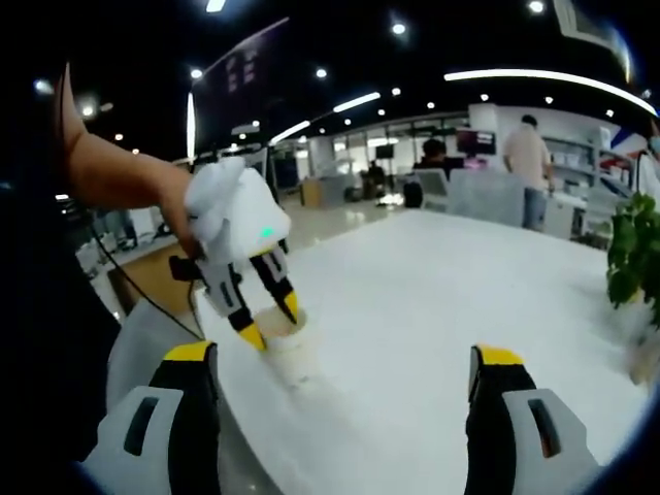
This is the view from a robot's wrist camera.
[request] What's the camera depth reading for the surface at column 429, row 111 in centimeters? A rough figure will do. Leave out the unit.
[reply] 464
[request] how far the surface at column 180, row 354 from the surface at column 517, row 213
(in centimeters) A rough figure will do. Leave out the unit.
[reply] 120
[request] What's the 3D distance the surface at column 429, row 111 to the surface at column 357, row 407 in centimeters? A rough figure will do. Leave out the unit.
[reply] 636
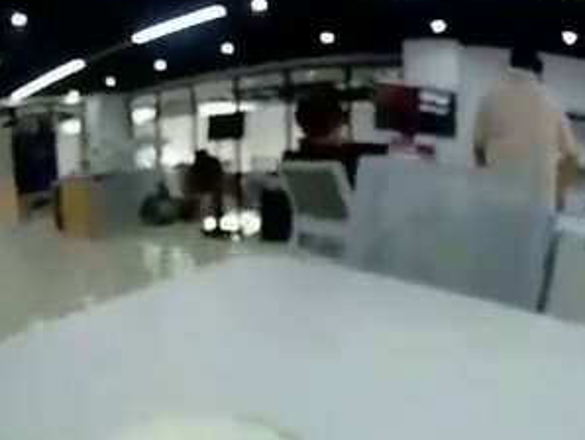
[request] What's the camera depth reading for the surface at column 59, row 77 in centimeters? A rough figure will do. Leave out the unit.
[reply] 524
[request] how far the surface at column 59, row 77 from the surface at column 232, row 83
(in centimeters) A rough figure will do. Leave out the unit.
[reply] 255
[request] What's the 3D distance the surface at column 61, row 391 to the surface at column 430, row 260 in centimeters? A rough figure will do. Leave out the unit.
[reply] 73
